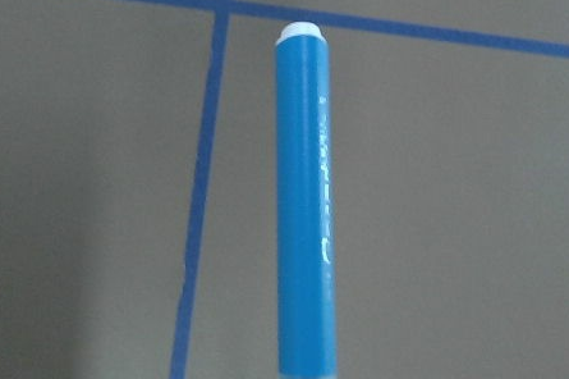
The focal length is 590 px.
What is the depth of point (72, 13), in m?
0.398
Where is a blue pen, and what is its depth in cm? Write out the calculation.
Position in the image: (306, 237)
Endpoints: (278, 252), (333, 251)
Size in pixels = sqrt((333 - 278)**2 + (252 - 251)**2) = 55 px
Actual size ~ 1.5 cm
Distance = focal length * actual size / size in pixels = 590 * 1.5 / 55 = 16.1 cm
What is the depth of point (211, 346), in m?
0.396
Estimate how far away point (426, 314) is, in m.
0.416
